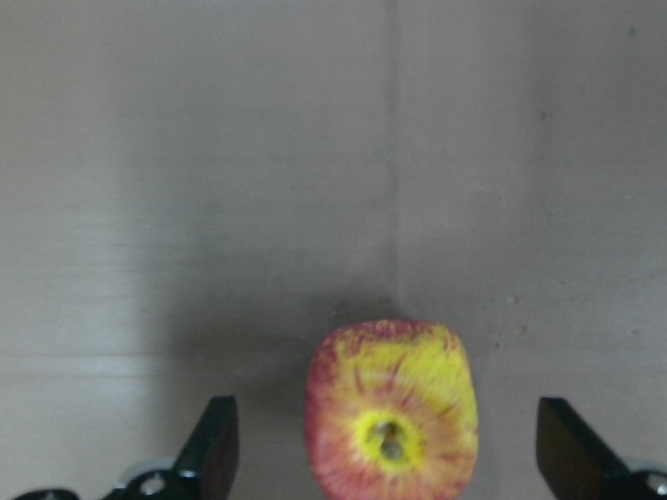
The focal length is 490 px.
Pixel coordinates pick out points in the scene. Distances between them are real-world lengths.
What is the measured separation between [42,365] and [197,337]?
6.9 centimetres

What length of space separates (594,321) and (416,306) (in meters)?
0.076

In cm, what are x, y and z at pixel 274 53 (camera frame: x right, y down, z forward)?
(-2.4, -8.0, 19.9)

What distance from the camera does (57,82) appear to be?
0.202 meters

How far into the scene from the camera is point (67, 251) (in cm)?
20.8

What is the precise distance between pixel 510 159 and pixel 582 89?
0.133 feet

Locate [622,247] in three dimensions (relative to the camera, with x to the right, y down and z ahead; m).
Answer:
(0.121, -0.001, 0.203)

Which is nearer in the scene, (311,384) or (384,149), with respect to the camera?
(311,384)

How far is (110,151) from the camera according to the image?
0.204 metres

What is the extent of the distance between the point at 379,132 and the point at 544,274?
0.092m

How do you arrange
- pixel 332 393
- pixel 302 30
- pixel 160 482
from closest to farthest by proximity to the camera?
pixel 160 482 < pixel 332 393 < pixel 302 30

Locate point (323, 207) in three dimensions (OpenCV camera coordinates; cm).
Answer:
(-0.4, -1.8, 20.4)

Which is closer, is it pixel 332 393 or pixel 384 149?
pixel 332 393

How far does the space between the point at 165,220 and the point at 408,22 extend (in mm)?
129

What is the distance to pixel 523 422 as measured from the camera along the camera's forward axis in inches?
8.30

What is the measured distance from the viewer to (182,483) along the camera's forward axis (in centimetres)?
10.7

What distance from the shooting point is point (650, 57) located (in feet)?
0.645

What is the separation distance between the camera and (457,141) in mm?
201

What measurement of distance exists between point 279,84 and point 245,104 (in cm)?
1.6

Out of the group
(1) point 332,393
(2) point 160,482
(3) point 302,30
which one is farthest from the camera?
(3) point 302,30

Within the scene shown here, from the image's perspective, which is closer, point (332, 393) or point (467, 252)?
point (332, 393)

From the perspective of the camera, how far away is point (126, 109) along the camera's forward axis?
7.95 inches

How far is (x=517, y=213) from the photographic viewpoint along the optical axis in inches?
7.99
